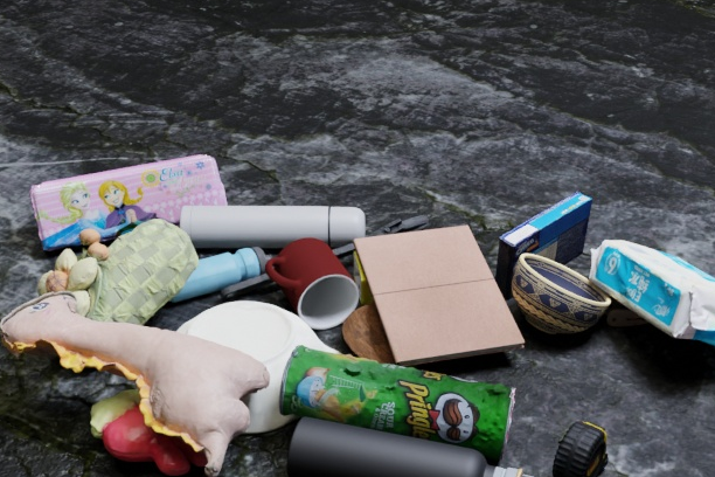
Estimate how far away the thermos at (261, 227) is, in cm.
132.6
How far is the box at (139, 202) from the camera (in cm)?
136.3
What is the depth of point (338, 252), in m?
1.273
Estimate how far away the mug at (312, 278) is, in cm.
120.2
